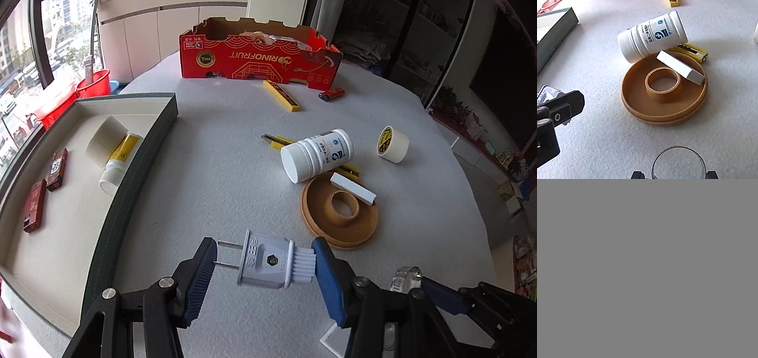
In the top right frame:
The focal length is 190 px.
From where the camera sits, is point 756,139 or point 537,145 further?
point 756,139

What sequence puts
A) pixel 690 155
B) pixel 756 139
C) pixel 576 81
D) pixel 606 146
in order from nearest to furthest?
pixel 690 155, pixel 756 139, pixel 606 146, pixel 576 81

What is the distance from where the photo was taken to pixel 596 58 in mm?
254

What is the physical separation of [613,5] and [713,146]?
314 millimetres

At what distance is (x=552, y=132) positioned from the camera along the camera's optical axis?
0.085 meters

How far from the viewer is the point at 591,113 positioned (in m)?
0.201

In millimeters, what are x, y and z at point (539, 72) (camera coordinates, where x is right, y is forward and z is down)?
(-170, 271, -34)

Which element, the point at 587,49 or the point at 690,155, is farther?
the point at 587,49

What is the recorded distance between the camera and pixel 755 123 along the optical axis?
155 millimetres

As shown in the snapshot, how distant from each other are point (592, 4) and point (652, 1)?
0.453 feet

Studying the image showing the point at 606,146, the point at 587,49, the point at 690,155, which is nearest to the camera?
the point at 690,155

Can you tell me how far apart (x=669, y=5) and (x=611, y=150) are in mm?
249

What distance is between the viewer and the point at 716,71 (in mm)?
200

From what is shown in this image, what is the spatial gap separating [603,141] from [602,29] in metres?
0.192

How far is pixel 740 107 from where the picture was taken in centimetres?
16.8

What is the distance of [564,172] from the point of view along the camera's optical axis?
16.5 centimetres

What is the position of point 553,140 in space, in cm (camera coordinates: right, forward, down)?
(-4.7, 8.5, 2.3)

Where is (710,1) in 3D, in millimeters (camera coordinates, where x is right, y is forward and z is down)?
(101, 298, -157)

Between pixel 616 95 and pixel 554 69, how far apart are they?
128mm

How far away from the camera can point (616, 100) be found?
203 millimetres

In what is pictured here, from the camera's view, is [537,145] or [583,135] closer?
[537,145]

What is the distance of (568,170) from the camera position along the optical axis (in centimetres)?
16.6
